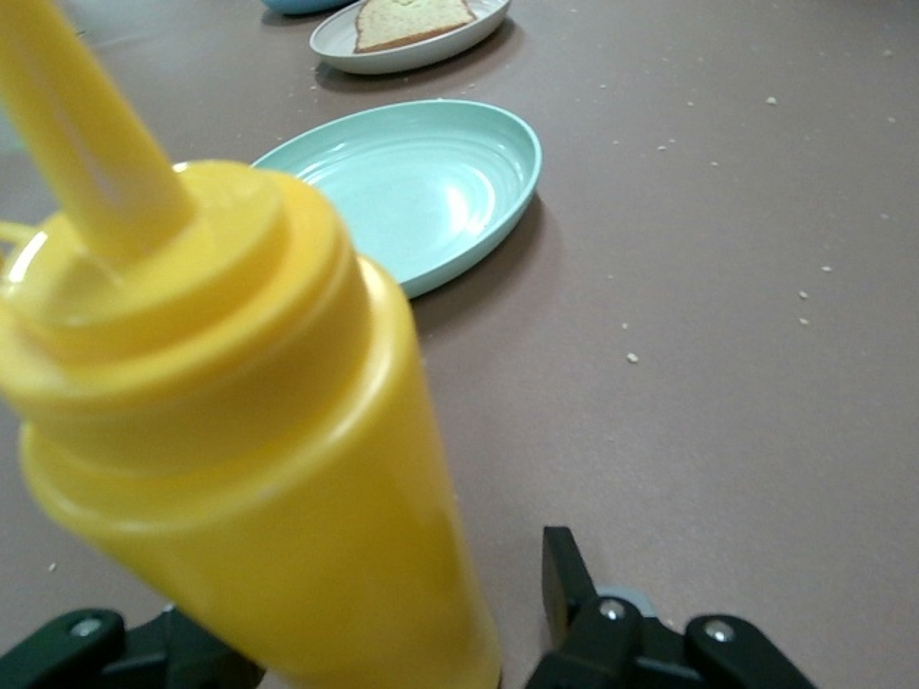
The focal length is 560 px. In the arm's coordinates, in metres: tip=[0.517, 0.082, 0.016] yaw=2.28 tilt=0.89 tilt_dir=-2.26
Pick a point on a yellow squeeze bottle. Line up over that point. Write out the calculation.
Yellow squeeze bottle: pixel (211, 379)
Where the gripper would land: (445, 577)
Gap right in the image ≈ 0.013 m, after correcting for the viewing angle (in raw pixels, the point is left of the landing spot)
Gap up in the image ≈ -0.034 m, after correcting for the viewing angle (in raw pixels, the point is above the landing spot)
Image right, in the arm's axes = (cos(yaw), sin(yaw)) = (cos(2.28), sin(2.28)) = (-0.651, 0.759)
Image up, in the arm's axes = (-sin(yaw), cos(yaw)) = (-0.759, -0.651)
Move = gap right × image right + gap up × image up = 0.013 × (-0.651, 0.759) + (-0.034) × (-0.759, -0.651) = (0.017, 0.032) m
Goal = tip + move = (0.517, 0.082) + (0.017, 0.032) = (0.534, 0.114) m
Distance to move = √(0.017² + 0.032²) = 0.036 m
Lined up before the move (within 0.02 m)? 0.036 ≥ 0.02, so no
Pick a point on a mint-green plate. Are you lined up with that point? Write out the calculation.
Mint-green plate: pixel (428, 180)
Where the gripper would land: (445, 577)
Gap right in the image ≈ -0.009 m
Gap up in the image ≈ 0.243 m
Image right, in the arm's axes = (cos(yaw), sin(yaw)) = (cos(2.28), sin(2.28)) = (-0.651, 0.759)
Image up, in the arm's axes = (-sin(yaw), cos(yaw)) = (-0.759, -0.651)
Move = gap right × image right + gap up × image up = -0.009 × (-0.651, 0.759) + 0.243 × (-0.759, -0.651) = (-0.179, -0.165) m
Goal = tip + move = (0.517, 0.082) + (-0.179, -0.165) = (0.338, -0.083) m
Distance to move = √((-0.179)² + (-0.165)²) = 0.243 m
Lined up (within 0.02 m)? 0.243 ≥ 0.02, so no
